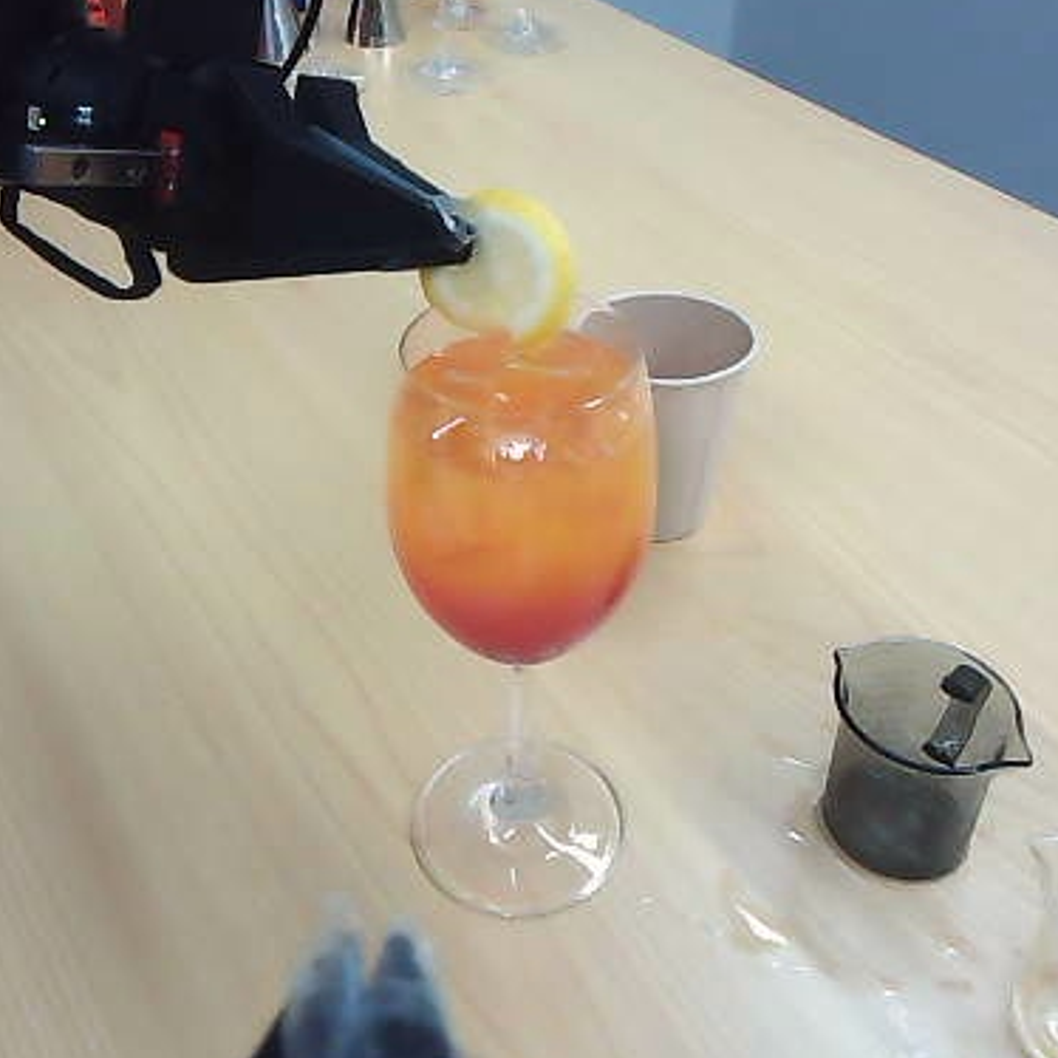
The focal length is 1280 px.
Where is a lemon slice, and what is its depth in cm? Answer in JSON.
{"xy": [507, 264], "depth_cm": 35.0}
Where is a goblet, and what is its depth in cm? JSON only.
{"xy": [521, 524], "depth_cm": 33.0}
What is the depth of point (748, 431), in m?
0.644
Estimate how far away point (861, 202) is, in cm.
84.7
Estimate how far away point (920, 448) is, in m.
0.632
